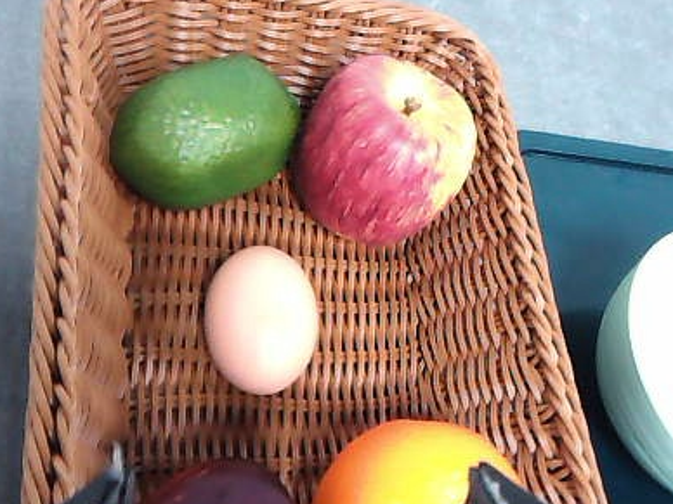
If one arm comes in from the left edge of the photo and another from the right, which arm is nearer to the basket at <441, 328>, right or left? right
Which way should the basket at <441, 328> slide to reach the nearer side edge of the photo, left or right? right
